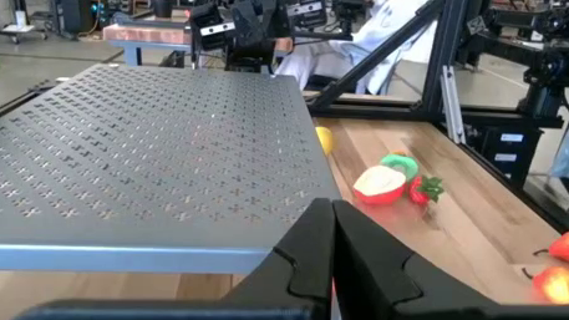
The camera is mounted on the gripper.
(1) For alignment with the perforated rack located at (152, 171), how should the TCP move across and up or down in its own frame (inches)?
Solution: Left: 3.6in, down: 1.2in.
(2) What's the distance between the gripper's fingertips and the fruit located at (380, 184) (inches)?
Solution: Around 15.6in.
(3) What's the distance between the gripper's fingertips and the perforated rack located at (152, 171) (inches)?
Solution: Around 6.0in.
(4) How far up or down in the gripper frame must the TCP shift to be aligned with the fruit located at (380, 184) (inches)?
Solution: Down: 5.8in.
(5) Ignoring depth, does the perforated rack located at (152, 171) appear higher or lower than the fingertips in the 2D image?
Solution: Higher.
